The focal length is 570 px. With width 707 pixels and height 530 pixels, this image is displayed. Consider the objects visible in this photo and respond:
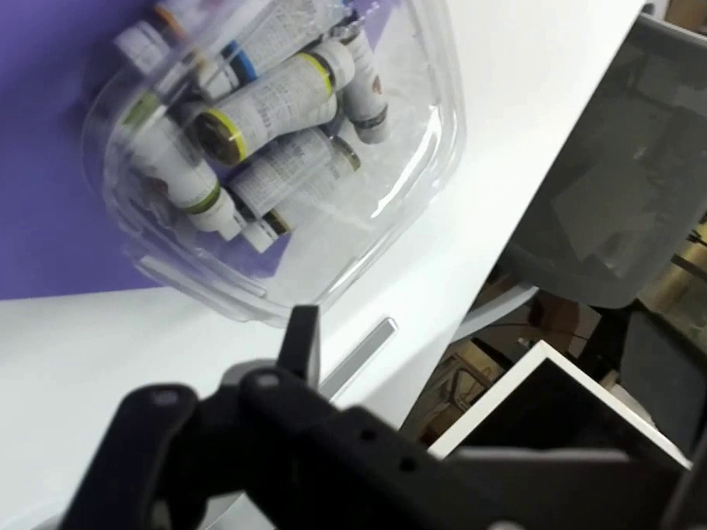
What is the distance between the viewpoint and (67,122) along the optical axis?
9.00 inches

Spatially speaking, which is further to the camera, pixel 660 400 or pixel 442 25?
pixel 442 25

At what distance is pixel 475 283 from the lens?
2.078 feet

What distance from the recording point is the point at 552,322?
7.324 feet

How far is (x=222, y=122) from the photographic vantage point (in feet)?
0.74

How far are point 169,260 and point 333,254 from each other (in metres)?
0.14

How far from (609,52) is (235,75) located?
416 mm

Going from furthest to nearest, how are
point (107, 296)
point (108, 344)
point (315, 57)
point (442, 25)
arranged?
point (442, 25), point (108, 344), point (107, 296), point (315, 57)

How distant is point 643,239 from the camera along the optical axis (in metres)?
0.87

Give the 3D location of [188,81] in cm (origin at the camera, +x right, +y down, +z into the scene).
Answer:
(-6.5, -7.3, 22.9)

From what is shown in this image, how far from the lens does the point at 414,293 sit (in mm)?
543

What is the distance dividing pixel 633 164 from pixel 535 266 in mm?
239

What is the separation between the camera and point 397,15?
31.6cm

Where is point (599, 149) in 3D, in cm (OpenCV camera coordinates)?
(38.3, -18.0, 87.6)

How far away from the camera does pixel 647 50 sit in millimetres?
784

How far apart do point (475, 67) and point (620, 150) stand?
56.4 centimetres

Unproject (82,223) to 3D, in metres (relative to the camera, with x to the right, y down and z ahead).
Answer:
(-0.122, -0.019, 0.261)

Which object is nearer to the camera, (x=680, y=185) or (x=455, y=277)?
(x=455, y=277)

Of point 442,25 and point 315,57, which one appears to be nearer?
point 315,57

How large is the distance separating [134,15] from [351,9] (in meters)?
0.09

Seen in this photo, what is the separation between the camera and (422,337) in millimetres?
622

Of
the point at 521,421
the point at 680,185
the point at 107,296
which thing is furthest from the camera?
the point at 680,185
